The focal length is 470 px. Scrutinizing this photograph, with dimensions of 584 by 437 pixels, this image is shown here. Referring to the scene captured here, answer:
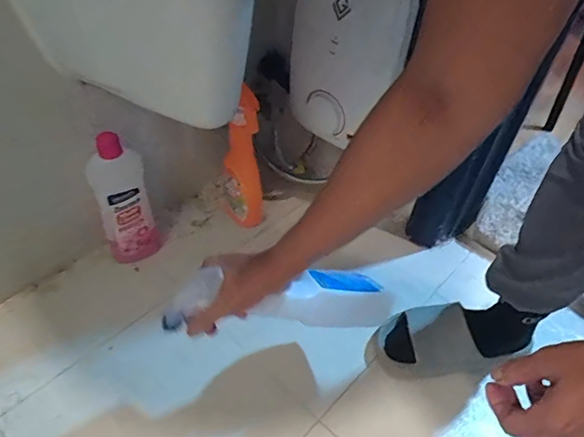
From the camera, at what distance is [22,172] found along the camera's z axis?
624mm

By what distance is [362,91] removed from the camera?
2.278ft

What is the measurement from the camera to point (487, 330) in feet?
2.213

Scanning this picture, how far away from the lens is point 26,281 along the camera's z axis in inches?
30.52

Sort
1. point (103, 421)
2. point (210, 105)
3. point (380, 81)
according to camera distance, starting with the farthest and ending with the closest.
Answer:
1. point (380, 81)
2. point (103, 421)
3. point (210, 105)

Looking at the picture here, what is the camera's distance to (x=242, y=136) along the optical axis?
0.742 metres

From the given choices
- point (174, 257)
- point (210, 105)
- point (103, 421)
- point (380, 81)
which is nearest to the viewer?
point (210, 105)

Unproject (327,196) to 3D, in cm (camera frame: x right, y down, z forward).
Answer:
(3.1, -1.9, 41.5)

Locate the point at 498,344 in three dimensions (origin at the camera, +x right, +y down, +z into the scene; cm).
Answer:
(29.6, 18.1, 67.3)

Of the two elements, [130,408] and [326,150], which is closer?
[130,408]

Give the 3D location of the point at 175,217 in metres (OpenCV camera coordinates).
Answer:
(-0.209, -0.002, 0.843)

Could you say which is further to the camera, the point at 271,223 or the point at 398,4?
the point at 271,223

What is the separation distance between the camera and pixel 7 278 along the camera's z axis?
750mm

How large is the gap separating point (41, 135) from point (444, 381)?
2.066ft

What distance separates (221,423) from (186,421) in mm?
47

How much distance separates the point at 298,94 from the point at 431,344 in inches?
17.04

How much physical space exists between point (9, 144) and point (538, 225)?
64.2 cm

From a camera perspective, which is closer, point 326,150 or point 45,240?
point 45,240

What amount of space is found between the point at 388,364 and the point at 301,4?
0.538m

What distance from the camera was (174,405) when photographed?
0.635 meters

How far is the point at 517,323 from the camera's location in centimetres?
67.5

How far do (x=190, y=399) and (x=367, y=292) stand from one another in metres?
0.289

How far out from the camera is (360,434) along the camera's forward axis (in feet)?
2.044
